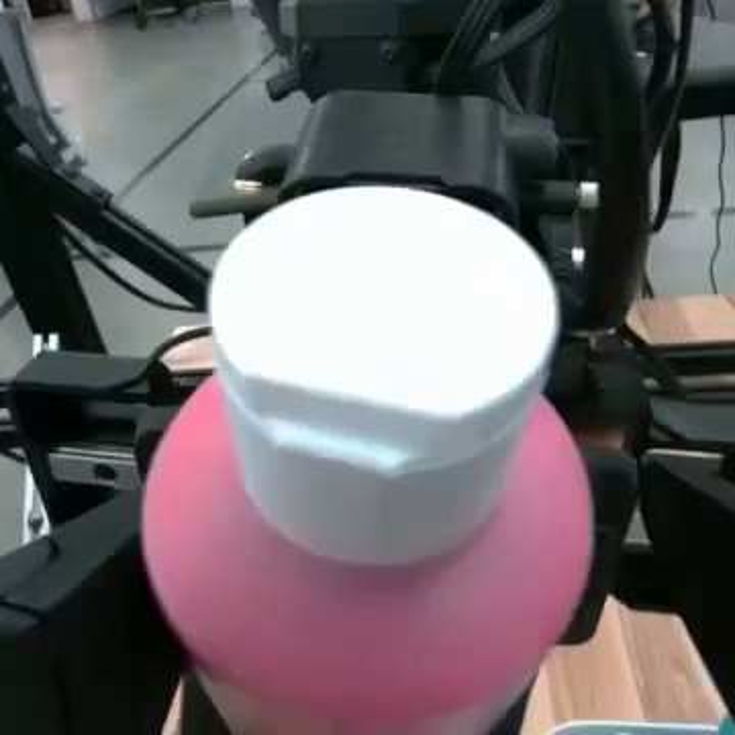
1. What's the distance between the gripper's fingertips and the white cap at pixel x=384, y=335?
roughly 6.4 centimeters
